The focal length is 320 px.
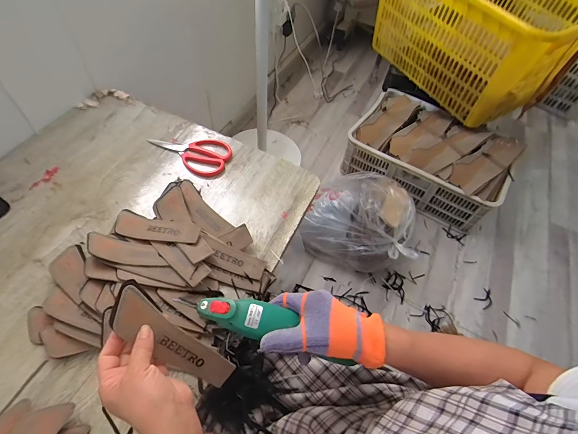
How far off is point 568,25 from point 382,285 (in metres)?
1.20

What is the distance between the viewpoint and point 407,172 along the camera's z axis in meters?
1.22

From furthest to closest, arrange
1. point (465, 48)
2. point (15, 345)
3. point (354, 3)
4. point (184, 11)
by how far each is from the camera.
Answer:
point (354, 3) > point (465, 48) > point (184, 11) > point (15, 345)

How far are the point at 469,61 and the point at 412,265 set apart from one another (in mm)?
751

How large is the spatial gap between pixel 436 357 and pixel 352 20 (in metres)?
2.17

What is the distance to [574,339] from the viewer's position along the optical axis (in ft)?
3.64

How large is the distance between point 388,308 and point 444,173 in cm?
55.2

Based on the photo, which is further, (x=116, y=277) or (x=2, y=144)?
(x=2, y=144)

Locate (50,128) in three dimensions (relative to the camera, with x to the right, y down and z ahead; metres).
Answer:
(-0.532, -0.196, 0.702)

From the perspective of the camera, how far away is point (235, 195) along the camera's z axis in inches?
24.86

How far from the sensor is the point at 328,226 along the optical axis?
3.449 feet

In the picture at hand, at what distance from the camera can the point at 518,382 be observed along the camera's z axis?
360mm

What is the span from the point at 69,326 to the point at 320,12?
86.75 inches

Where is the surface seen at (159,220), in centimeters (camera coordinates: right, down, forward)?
(-23.1, 0.7, 56.2)

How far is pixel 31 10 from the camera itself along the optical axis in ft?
1.98

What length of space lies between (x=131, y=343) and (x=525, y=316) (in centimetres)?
128.5

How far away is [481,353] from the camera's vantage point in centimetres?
37.8

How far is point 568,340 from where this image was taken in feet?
3.62

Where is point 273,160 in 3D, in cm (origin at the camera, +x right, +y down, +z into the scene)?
(-3.4, -12.4, 69.3)

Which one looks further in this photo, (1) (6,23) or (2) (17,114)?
(2) (17,114)

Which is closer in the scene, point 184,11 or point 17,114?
point 17,114

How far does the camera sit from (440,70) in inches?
48.30

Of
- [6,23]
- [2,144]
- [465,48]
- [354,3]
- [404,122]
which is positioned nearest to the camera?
[6,23]
